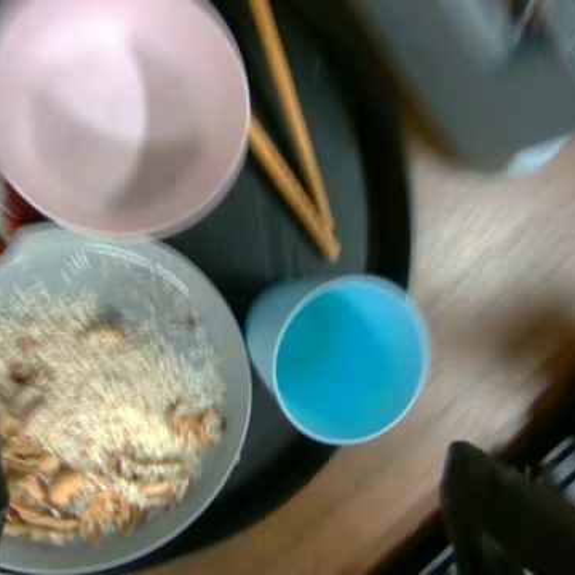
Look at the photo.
Along the tool's pointing axis, how far past the tip is the blue cup at (x=334, y=333) in inches? Leave out the unit.
=> 7.5
how far sideways is the blue cup at (x=334, y=333) from the tool tip
I need it in inches. Leave out the unit. Use signs: + is right.
=> +2.5
